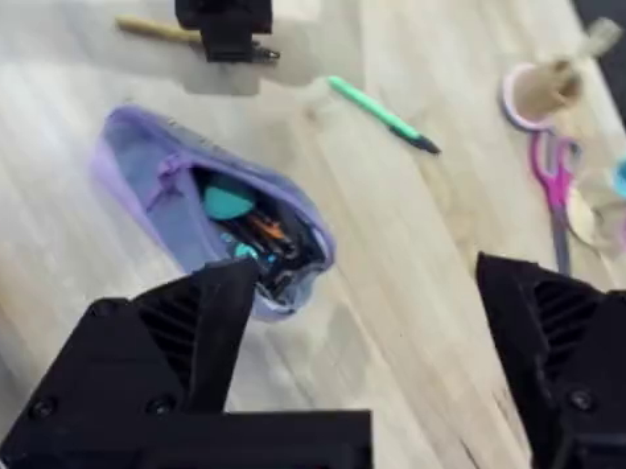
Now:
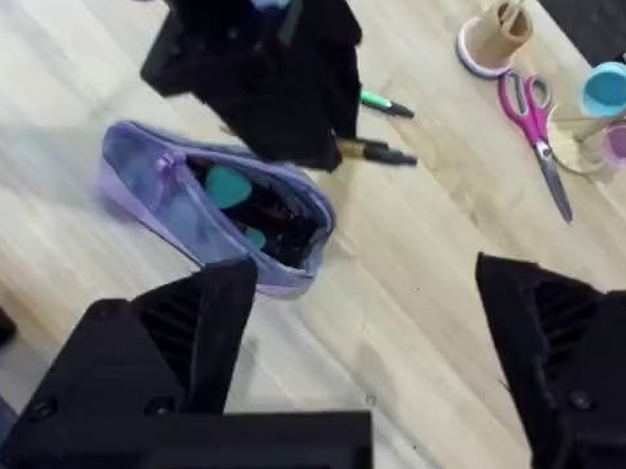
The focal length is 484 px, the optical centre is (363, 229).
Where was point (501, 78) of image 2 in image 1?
[537, 133]
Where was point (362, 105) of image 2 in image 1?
[390, 130]
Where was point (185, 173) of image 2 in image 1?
[186, 179]
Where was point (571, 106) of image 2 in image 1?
[598, 175]
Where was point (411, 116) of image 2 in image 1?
[436, 153]
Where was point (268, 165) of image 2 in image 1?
[277, 188]
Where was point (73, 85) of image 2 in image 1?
[86, 45]
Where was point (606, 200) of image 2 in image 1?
[608, 275]
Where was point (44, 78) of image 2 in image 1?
[55, 31]
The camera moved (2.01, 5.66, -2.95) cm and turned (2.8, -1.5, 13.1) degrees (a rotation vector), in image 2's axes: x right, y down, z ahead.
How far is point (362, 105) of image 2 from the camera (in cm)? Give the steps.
Match in image 1: (390, 130)
Lens distortion: small
Without the rotation = (390, 130) rotated by (-2.8, 1.5, -13.1) degrees = (382, 149)
Parallax in y = 149 − 105 = 44 px
Pixels from centre = 149 − 229 = -80 px
Depth = (focal length × move down − pixels from centre × move ahead) ÷ parallax = (484 × 5.66 − (-80) × (-2.95)) ÷ 44 = (2739.44 − 236) ÷ 44 = 2503.44 ÷ 44 = 56.9 cm
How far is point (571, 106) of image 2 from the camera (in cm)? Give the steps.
Match in image 1: (598, 175)
Lens distortion: small
Without the rotation = (598, 175) rotated by (-2.8, 1.5, -13.1) degrees = (596, 145)
Parallax in y = 145 − 106 = 39 px
Pixels from centre = 145 − 229 = -84 px
Depth = (focal length × move down − pixels from centre × move ahead) ÷ parallax = (484 × 5.66 − (-84) × (-2.95)) ÷ 39 = (2739.44 − 247.8) ÷ 39 = 2491.64 ÷ 39 = 63.9 cm
